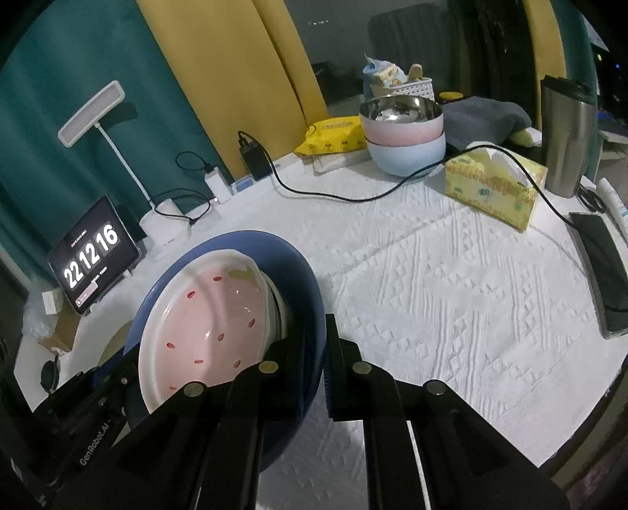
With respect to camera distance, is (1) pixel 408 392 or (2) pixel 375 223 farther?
(2) pixel 375 223

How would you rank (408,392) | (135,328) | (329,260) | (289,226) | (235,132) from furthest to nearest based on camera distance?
1. (235,132)
2. (289,226)
3. (329,260)
4. (135,328)
5. (408,392)

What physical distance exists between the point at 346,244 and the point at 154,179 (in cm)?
41.3

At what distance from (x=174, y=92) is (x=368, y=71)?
37.6 cm

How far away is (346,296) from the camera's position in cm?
23.1

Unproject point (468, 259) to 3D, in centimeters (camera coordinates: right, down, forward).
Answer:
(15.7, 0.3, 20.4)

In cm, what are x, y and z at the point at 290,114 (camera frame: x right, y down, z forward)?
(-4.0, -27.2, 40.6)

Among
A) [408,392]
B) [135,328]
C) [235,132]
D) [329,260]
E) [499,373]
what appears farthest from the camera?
[235,132]

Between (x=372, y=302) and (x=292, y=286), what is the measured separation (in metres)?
0.11

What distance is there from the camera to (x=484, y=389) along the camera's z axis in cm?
12.6

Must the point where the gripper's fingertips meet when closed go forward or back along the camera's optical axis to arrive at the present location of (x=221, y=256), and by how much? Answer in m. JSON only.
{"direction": "forward", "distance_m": 0.025}

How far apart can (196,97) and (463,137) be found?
1.481 feet

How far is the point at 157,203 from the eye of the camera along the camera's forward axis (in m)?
0.43

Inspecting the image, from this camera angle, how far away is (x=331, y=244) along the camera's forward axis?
0.942 ft

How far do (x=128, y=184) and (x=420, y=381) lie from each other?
58.7cm

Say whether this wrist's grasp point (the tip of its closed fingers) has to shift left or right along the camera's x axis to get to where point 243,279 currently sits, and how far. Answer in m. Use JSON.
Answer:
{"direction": "left", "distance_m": 0.045}

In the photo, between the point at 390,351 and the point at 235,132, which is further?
the point at 235,132

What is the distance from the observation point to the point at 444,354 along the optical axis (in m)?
0.16

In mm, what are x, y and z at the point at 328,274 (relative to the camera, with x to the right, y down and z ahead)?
(19, 20, 258)

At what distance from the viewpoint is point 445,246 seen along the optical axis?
0.738ft

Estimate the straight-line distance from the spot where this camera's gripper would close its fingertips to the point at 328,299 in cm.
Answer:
10.8

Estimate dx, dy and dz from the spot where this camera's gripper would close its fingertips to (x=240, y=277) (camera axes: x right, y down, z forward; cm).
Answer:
(-4.8, -2.3, 2.5)

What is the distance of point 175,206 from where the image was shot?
42.8cm

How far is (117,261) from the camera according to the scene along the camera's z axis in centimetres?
40.3

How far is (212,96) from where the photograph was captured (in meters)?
0.34

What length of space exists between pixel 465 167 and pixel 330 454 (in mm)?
306

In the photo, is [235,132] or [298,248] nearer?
[298,248]
